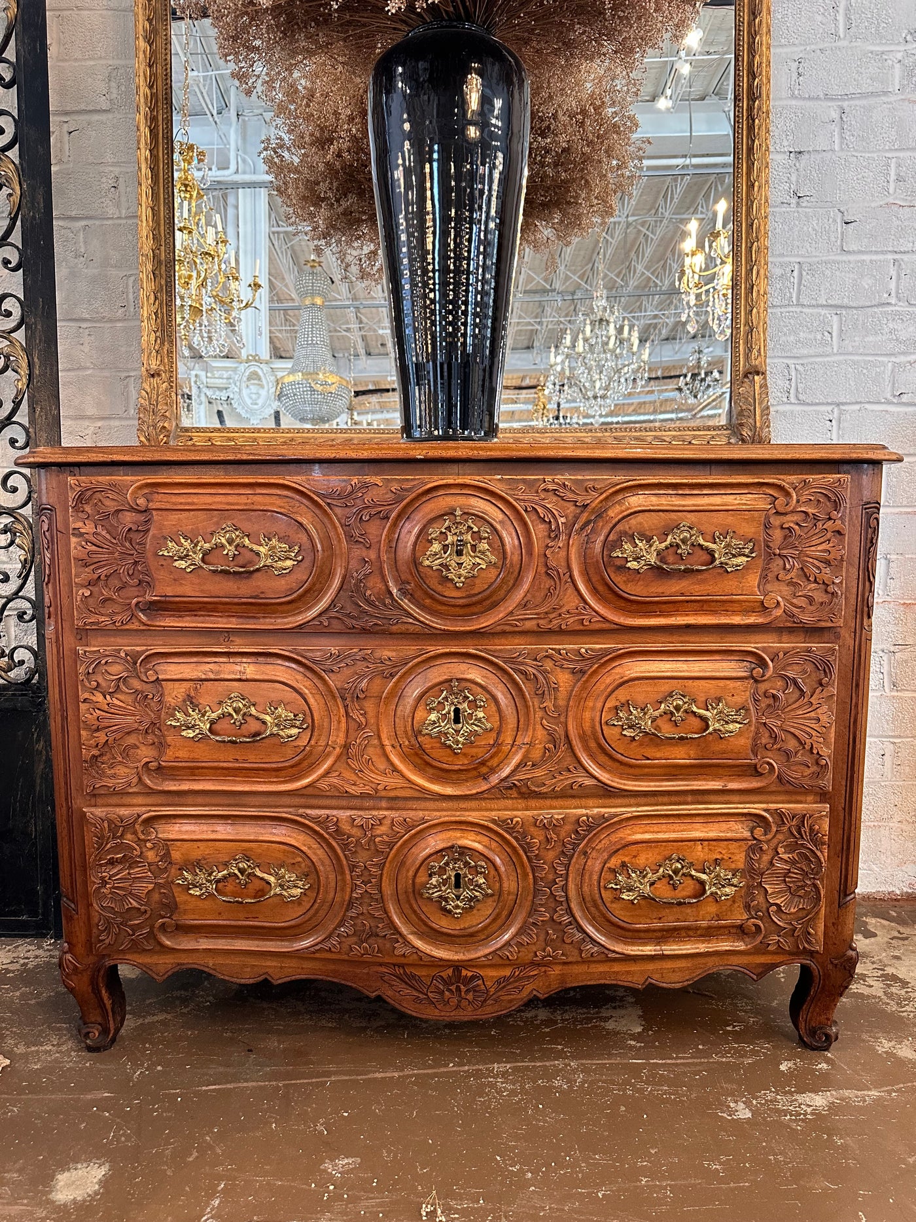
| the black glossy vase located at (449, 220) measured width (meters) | 0.2 |
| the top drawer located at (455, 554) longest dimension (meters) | 1.1 |
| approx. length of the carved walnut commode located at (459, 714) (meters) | 1.2 |
